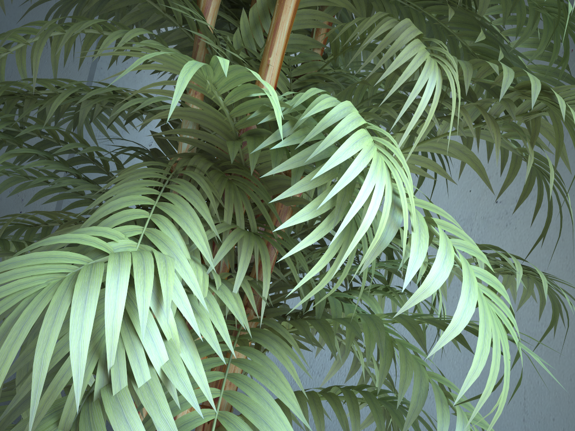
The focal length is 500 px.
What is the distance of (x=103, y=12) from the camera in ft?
2.32

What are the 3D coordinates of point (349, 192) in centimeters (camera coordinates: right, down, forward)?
(5, -2, 41)

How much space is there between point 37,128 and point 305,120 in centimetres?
37

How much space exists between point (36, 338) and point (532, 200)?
4.81 feet

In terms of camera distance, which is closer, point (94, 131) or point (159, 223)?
point (159, 223)

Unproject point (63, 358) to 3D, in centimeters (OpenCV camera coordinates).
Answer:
(-15, 9, 32)

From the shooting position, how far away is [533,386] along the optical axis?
140 centimetres

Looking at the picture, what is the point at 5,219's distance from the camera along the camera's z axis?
58 cm

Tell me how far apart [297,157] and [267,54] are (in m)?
0.22

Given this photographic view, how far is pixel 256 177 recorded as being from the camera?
573mm

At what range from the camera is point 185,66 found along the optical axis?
0.35m

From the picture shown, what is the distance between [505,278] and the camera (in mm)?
659

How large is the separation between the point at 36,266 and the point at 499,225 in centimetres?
143

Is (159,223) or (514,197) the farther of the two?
(514,197)

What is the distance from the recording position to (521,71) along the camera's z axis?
1.66 feet

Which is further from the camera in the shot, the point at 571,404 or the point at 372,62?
the point at 372,62

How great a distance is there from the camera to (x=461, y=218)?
5.07 ft

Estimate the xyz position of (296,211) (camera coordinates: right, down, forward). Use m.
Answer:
(0.01, 0.00, 0.62)

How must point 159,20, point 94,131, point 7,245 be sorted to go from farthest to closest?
point 94,131 > point 159,20 > point 7,245

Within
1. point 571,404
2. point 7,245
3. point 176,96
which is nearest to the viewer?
point 176,96

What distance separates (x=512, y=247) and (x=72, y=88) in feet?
4.26

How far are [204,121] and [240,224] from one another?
124 mm

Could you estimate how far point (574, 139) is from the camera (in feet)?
1.66
